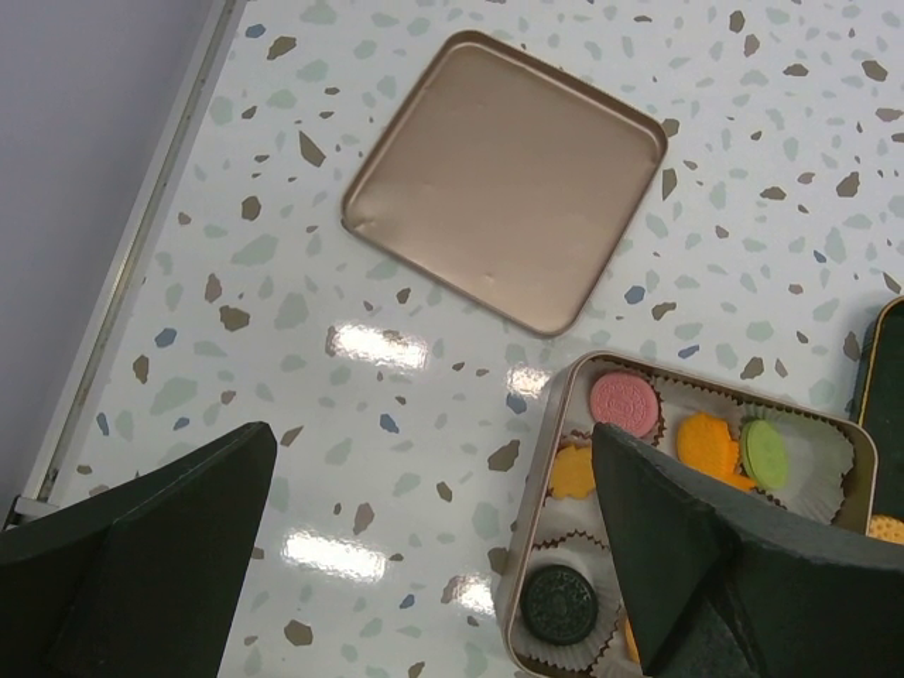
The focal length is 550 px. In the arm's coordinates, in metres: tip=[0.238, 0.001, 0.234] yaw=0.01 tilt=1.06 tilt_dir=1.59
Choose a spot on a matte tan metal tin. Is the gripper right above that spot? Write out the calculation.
Matte tan metal tin: pixel (503, 182)
Going straight down, the gripper lands at: (445, 451)
Gap right in the image ≈ 0.041 m
Gap up in the image ≈ 0.193 m
Image right, in the arm's axes = (cos(yaw), sin(yaw)) = (cos(0.01), sin(0.01)) = (1.000, 0.010)
Image up, in the arm's axes = (-sin(yaw), cos(yaw)) = (-0.010, 1.000)
Move = gap right × image right + gap up × image up = 0.041 × (1.000, 0.010) + 0.193 × (-0.010, 1.000) = (0.039, 0.193) m
Goal = tip + move = (0.238, 0.001) + (0.039, 0.193) = (0.277, 0.194) m
Distance to move = √(0.039² + 0.193²) = 0.197 m
Lined up (within 0.02 m)? 0.197 ≥ 0.02, so no
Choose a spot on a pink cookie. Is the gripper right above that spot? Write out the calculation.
Pink cookie: pixel (623, 399)
Going straight down, the gripper lands at: (445, 451)
Gap right in the image ≈ 0.112 m
Gap up in the image ≈ 0.033 m
Image right, in the arm's axes = (cos(yaw), sin(yaw)) = (cos(0.01), sin(0.01)) = (1.000, 0.010)
Image up, in the arm's axes = (-sin(yaw), cos(yaw)) = (-0.010, 1.000)
Move = gap right × image right + gap up × image up = 0.112 × (1.000, 0.010) + 0.033 × (-0.010, 1.000) = (0.112, 0.034) m
Goal = tip + move = (0.238, 0.001) + (0.112, 0.034) = (0.350, 0.035) m
Distance to move = √(0.112² + 0.034²) = 0.117 m
Lined up (within 0.02 m)? 0.117 ≥ 0.02, so no
